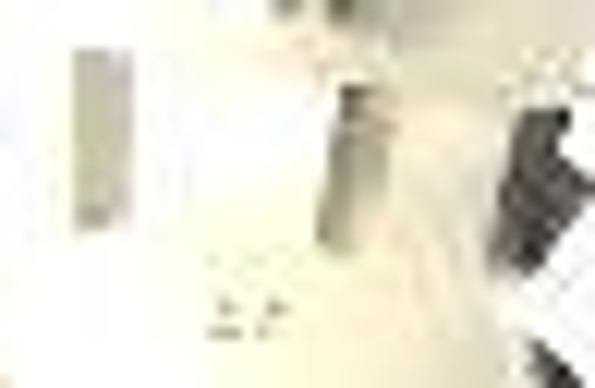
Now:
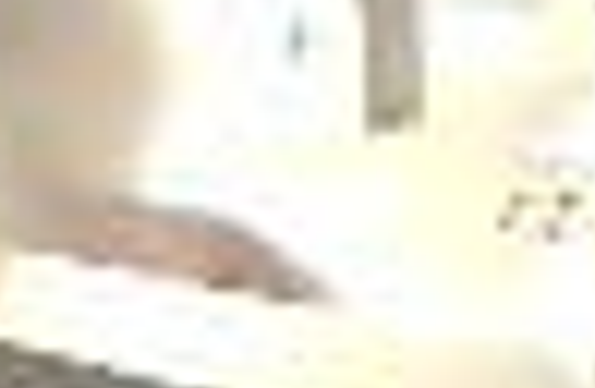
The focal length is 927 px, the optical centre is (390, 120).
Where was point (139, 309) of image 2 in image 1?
out of view
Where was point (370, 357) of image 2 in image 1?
out of view
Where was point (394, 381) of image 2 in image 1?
out of view
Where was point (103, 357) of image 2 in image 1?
out of view
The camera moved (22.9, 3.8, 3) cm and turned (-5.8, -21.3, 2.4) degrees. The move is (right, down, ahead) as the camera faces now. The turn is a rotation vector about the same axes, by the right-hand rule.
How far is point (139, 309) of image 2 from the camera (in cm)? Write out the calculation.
Same point in image 1: out of view, so can't triangulate
Depth by eye ~ 295.4 cm
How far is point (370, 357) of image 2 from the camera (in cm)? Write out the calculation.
Same point in image 1: out of view, so can't triangulate
Depth by eye ~ 279.1 cm
